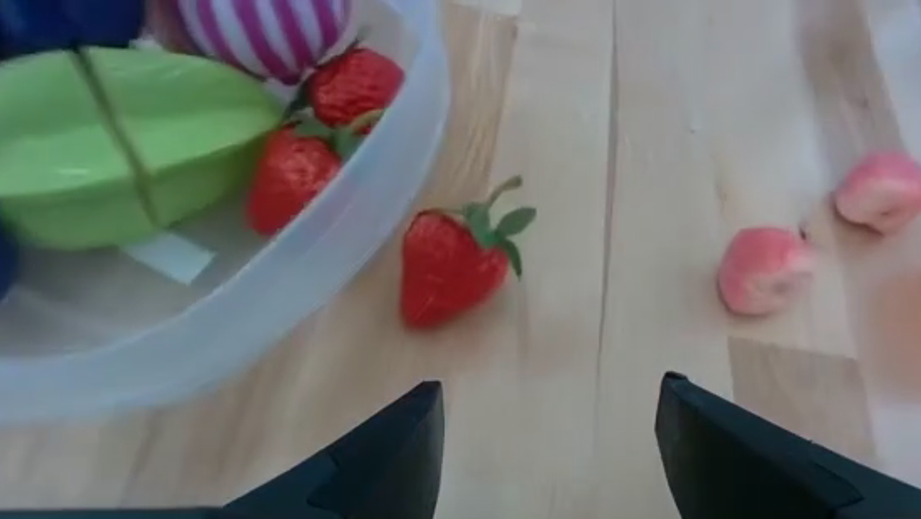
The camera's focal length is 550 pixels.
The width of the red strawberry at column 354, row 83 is 0.02m.
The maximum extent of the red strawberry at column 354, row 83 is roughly 0.03m.
